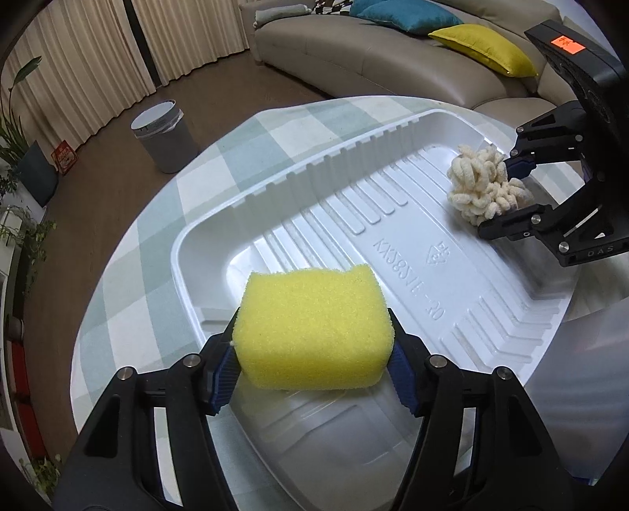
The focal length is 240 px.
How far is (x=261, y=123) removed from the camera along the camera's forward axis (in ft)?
0.786

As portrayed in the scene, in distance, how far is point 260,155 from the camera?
21.3 centimetres

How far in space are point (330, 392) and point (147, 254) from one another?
177 millimetres

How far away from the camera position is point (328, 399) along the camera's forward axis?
0.115m

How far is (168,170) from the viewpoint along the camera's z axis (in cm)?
89.6

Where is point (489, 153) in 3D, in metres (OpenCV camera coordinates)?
(0.124, -0.069, 0.126)

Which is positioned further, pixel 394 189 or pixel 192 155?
pixel 192 155

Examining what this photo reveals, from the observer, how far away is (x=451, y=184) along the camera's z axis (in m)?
0.177

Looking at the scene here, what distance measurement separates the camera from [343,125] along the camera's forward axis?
0.226m

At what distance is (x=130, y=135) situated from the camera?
4.010 ft

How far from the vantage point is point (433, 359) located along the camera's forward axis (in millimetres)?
72

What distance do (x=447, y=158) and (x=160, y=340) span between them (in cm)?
28.4

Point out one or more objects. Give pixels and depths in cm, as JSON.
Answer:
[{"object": "white plastic tray", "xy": [354, 219], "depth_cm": 16.7}, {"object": "green-and-white checked cloth", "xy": [157, 235], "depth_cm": 18.2}, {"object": "yellow sponge", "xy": [314, 330], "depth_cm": 8.9}, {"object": "grey bin", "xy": [165, 137], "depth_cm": 74.0}]

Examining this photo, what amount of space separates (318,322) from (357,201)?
0.108 metres

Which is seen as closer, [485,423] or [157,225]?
[485,423]

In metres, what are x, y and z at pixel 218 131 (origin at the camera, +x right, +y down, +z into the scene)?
(-0.459, -0.583, 1.020)

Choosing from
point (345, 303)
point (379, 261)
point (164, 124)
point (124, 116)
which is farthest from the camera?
point (124, 116)

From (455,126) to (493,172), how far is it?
87 mm
